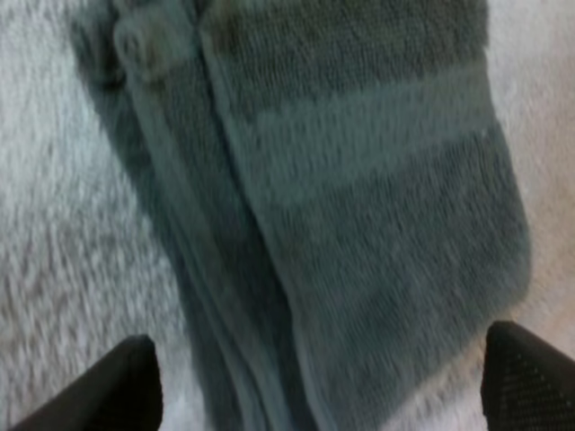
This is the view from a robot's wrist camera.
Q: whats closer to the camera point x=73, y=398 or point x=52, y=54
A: point x=73, y=398
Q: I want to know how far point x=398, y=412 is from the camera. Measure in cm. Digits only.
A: 18.3
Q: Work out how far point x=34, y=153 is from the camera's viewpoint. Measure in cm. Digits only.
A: 10.8
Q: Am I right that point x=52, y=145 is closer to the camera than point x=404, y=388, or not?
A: Yes.
